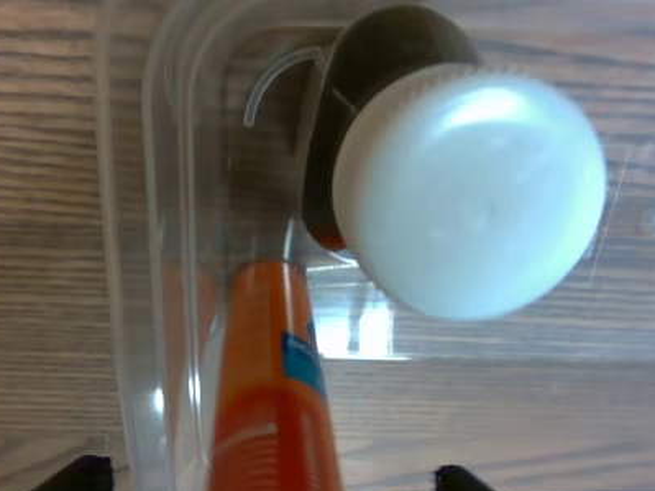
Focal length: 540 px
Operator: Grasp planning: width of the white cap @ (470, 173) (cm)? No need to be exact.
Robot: 3 cm
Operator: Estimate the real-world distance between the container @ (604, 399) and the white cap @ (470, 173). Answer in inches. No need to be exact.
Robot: I'd say 8 in.
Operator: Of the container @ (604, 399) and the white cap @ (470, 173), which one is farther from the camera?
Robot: It would be the container.
